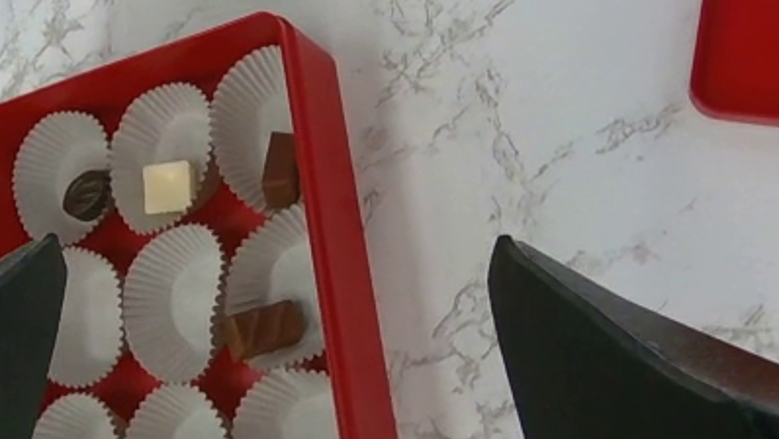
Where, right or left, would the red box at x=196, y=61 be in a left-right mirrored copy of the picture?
Right

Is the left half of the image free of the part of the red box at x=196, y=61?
No

